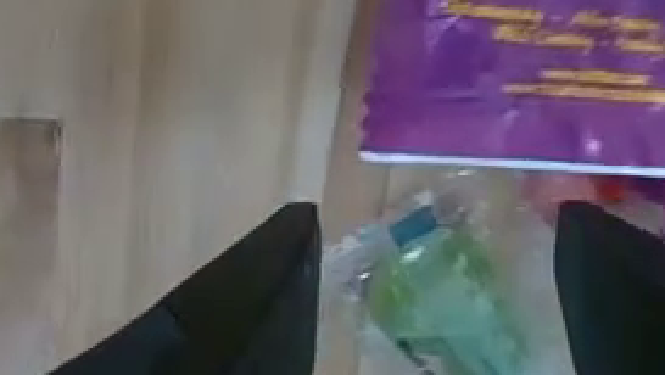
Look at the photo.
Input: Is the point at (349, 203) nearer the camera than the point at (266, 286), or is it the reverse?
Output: point at (266, 286)
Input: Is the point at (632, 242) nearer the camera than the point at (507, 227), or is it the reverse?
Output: point at (632, 242)
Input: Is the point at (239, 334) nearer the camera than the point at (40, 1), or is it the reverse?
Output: point at (239, 334)
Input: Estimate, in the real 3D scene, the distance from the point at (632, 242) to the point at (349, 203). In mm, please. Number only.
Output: 63
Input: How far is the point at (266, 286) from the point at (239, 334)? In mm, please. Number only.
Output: 10
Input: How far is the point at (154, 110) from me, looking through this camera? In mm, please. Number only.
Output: 126
